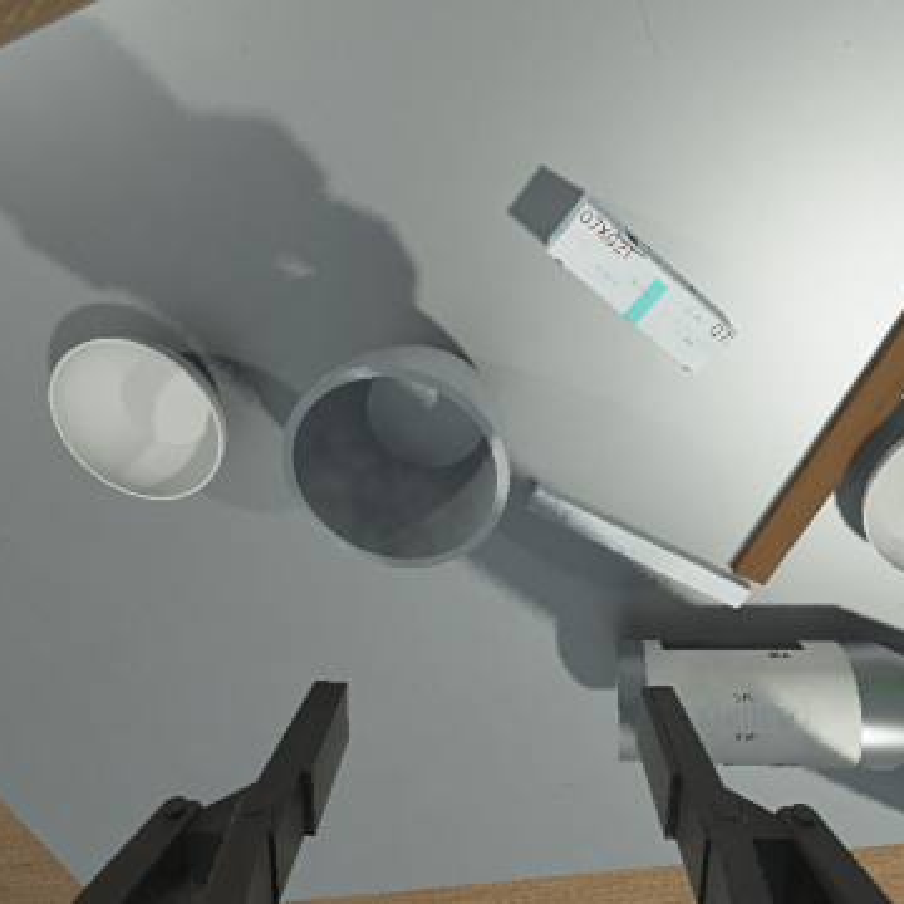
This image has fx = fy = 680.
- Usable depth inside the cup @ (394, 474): 2.4 inches
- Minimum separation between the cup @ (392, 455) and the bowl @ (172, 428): 2.0 inches
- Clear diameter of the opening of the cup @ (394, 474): 3.3 inches
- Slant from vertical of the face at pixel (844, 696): 37°
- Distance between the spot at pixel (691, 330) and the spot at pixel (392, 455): 6.2 inches
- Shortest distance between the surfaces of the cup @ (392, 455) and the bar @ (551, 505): 1.2 inches
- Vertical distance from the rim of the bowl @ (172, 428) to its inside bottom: 1.0 inches
